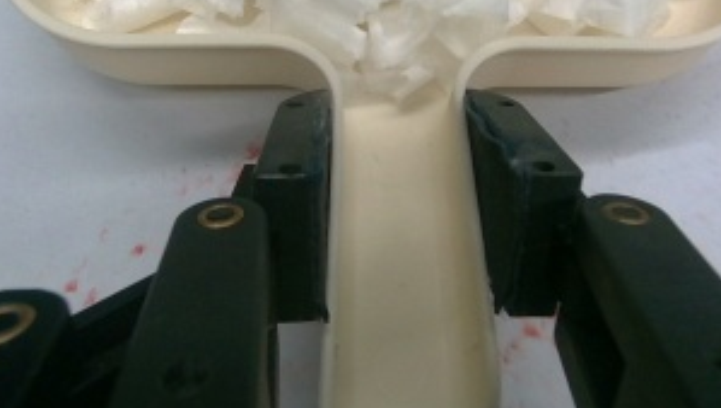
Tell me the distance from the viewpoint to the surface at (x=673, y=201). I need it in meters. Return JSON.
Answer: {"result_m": 0.124}
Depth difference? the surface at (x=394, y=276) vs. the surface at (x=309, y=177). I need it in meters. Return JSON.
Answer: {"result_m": 0.022}
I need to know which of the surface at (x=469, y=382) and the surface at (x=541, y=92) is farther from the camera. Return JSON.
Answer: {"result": "surface at (x=541, y=92)"}
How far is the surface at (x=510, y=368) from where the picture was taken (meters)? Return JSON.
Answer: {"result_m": 0.114}
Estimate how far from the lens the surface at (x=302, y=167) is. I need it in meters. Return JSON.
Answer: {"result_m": 0.075}
